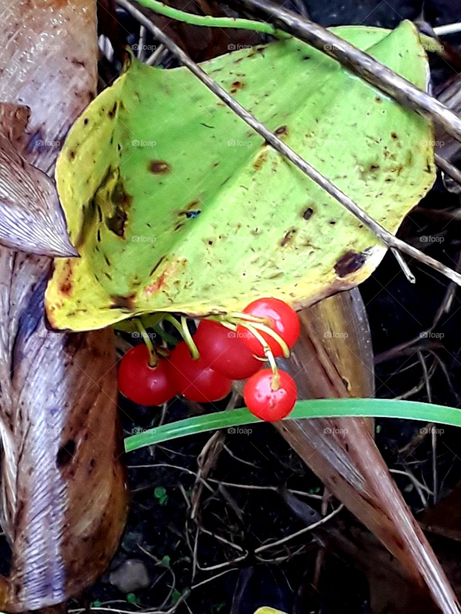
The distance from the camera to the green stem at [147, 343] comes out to 13.9 centimetres.
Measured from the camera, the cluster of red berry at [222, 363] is 13.5 centimetres away.
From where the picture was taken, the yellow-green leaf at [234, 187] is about 13.9 centimetres away.
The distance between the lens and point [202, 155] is 14.6 centimetres.
